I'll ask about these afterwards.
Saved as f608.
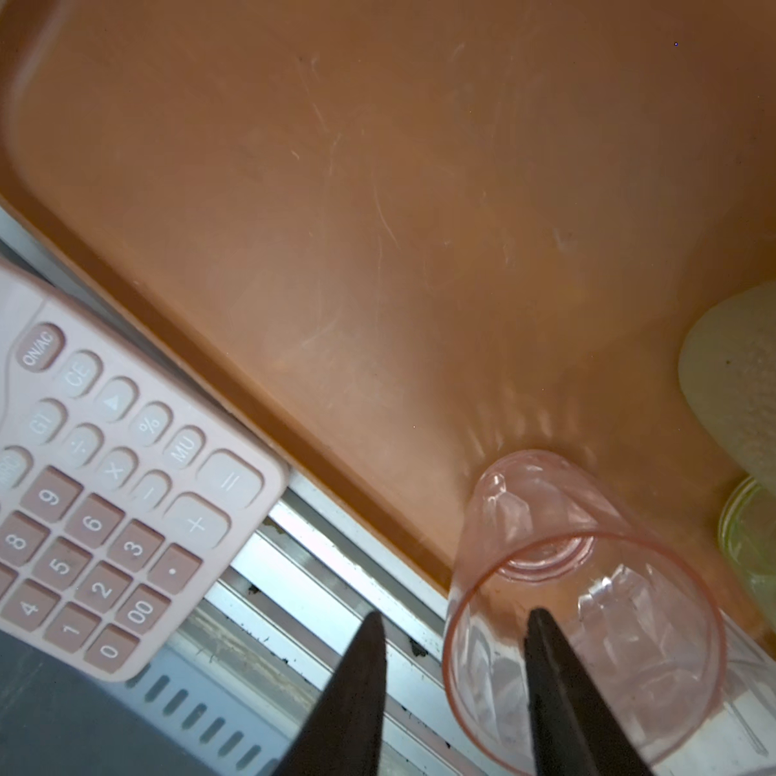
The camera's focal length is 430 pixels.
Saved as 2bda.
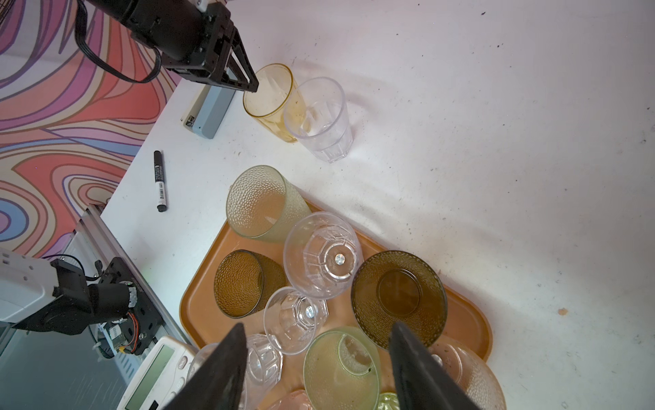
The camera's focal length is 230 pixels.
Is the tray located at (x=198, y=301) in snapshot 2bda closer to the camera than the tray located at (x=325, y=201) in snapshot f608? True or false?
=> False
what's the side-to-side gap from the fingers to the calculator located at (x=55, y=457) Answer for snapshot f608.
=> Left: 14.5 centimetres
